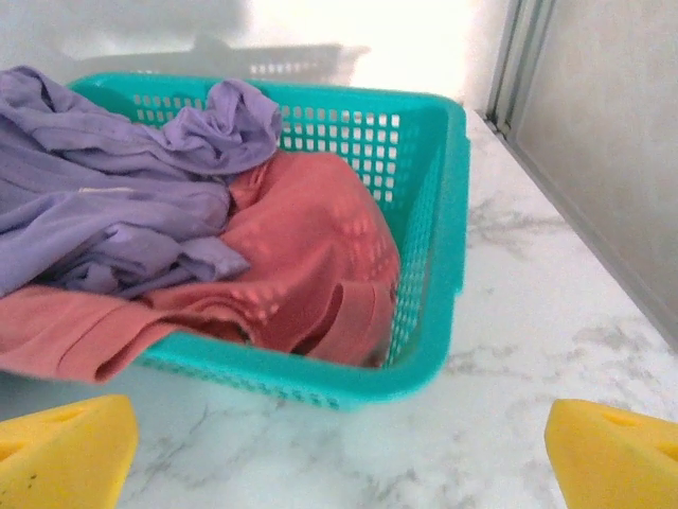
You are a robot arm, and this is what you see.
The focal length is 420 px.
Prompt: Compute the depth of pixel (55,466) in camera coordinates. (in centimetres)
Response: 7.0 cm

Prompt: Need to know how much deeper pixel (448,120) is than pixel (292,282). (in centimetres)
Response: 4.1 cm

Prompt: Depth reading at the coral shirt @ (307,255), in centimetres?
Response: 28.3 cm

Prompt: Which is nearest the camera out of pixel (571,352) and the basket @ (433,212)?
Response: the basket @ (433,212)

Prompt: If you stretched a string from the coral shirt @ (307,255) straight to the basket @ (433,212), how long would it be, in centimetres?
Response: 8.9 cm

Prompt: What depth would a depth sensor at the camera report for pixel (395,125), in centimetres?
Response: 34.2 cm

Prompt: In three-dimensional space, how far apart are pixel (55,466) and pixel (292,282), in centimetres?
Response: 19.3 cm

